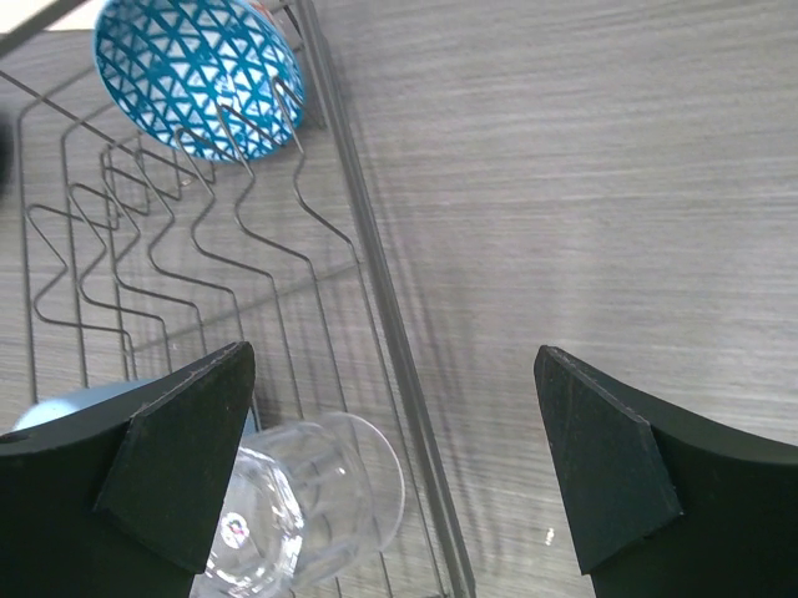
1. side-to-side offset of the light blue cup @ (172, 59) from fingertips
Left by 5.6 inches
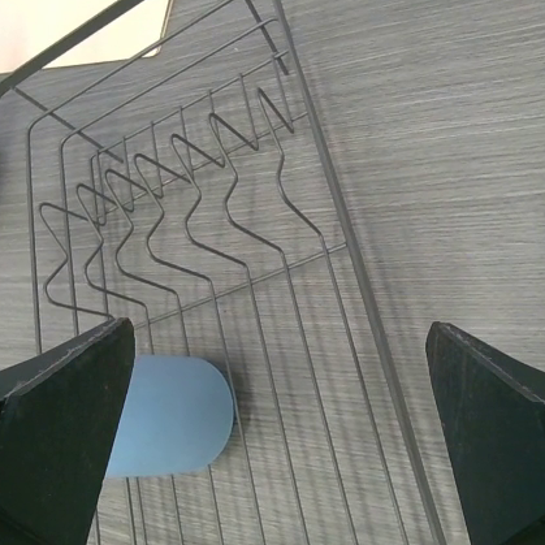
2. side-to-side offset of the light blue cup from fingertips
Left by 2.4 inches
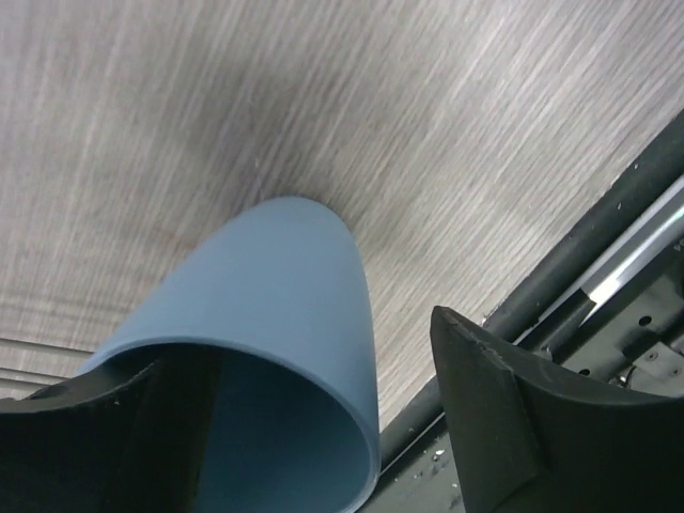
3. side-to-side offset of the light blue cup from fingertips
Left by 0.6 inches
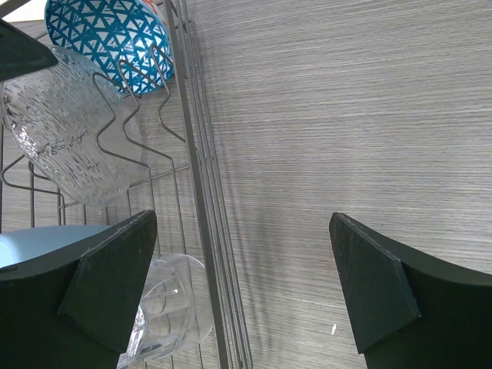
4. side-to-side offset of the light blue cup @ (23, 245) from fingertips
Left by 6.2 inches
